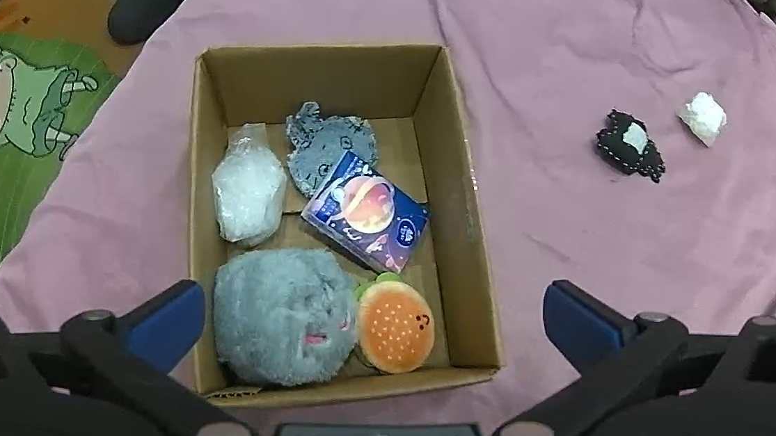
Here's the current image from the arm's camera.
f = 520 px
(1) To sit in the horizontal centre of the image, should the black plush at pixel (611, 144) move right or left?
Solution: left
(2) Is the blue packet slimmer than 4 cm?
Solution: no
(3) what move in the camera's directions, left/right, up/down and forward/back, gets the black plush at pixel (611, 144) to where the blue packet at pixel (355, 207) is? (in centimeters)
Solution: left 21.0 / down 4.3 / back 8.1
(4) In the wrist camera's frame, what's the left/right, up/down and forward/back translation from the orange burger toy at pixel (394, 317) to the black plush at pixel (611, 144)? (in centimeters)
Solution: right 18.6 / up 10.8 / forward 10.3
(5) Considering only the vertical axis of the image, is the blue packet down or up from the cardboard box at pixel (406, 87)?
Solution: down
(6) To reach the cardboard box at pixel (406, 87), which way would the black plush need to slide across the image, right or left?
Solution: left
